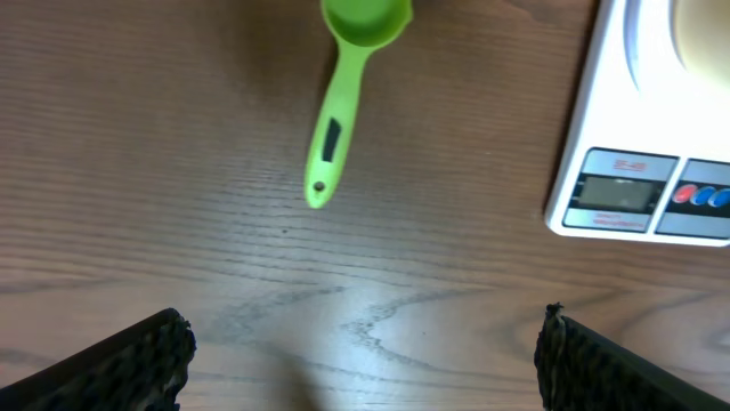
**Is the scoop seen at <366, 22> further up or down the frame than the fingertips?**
In the frame, the scoop seen at <366, 22> appears further up.

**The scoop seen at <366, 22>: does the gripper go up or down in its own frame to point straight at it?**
In the gripper frame, the vertical direction toward the scoop seen at <366, 22> is up.

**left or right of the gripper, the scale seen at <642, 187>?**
Should be right.

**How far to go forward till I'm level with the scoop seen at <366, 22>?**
Roughly 0.147 metres.

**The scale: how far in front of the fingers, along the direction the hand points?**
Something like 0.152 metres.

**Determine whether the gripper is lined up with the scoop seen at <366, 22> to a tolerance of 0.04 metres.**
nope

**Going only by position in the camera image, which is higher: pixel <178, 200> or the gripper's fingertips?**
Pixel <178, 200> is higher in the camera image.

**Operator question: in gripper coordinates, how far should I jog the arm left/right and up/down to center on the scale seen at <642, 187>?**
It's 0.181 metres to the right and 0.023 metres down.

